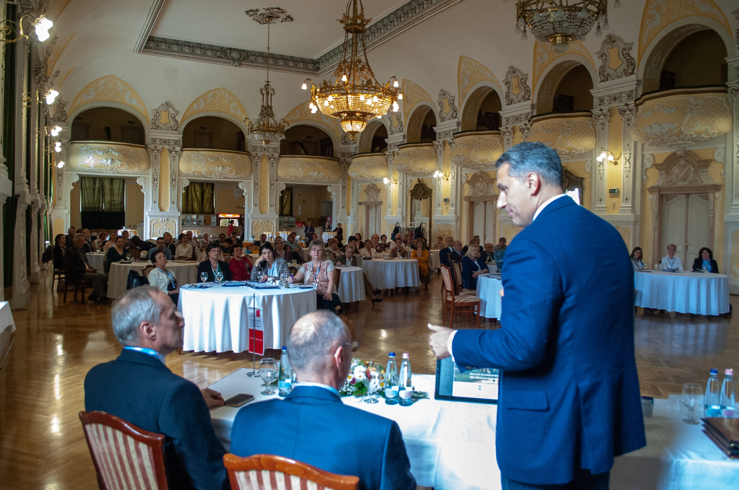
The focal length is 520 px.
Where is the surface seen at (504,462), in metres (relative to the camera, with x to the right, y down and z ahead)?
(0.40, 0.65, 1.53)

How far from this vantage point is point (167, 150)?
20000 mm

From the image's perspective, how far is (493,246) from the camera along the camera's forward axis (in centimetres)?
1312

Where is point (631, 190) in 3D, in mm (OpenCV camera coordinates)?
(6297, -1310, 12375)

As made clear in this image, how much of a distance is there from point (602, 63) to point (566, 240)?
12965mm

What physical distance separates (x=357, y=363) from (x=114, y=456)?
120 centimetres

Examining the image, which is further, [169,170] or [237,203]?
[237,203]

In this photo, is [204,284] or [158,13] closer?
[204,284]

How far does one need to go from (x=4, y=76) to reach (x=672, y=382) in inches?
378

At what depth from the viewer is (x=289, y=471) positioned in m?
1.31

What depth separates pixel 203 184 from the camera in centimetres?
2498

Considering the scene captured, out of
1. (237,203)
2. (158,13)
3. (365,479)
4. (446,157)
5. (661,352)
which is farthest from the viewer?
(237,203)

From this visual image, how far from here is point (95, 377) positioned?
74.0 inches

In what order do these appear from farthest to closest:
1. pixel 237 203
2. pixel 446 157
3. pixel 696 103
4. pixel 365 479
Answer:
pixel 237 203 > pixel 446 157 > pixel 696 103 > pixel 365 479

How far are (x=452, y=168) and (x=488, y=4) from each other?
6.01 meters

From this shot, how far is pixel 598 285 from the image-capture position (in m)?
1.43

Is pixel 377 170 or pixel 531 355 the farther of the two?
pixel 377 170

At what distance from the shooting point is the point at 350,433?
1350mm

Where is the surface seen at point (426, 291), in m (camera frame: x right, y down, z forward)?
(1.31, 1.06, 11.79)

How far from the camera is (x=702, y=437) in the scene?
6.64 ft

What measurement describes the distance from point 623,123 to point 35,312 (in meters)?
12.9

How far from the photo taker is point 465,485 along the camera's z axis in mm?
1909

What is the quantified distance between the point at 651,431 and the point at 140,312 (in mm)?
2065
